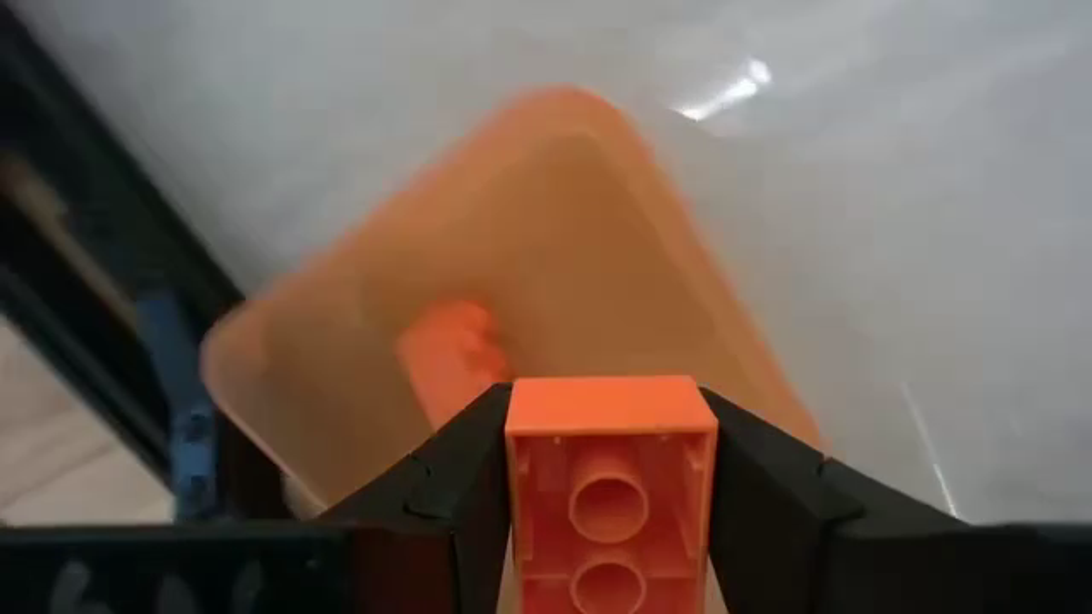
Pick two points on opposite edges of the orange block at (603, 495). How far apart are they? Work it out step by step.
Real size: about 2.9 cm
Endpoints: (512, 495), (710, 495)
Size in pixels = 710 - 512 = 198 px
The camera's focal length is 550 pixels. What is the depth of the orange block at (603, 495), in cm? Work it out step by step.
Depth = focal length * real size / size in pixels = 550 * 2.9 / 198 = 8.1 cm
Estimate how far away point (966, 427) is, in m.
0.207
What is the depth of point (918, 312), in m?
0.190
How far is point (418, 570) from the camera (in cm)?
4.9
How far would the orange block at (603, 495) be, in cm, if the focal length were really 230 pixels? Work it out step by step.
Depth = focal length * real size / size in pixels = 230 * 2.9 / 198 = 3.4 cm
